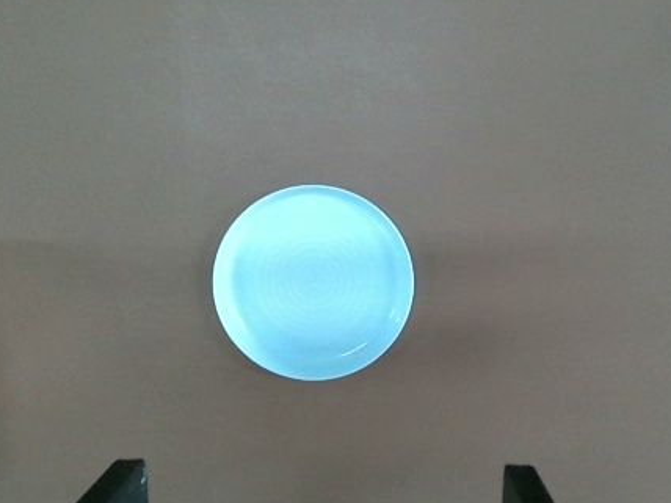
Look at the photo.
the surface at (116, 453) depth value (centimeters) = 60.8
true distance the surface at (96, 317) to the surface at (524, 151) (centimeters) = 43.2
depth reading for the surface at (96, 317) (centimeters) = 58.4
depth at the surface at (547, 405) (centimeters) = 60.3
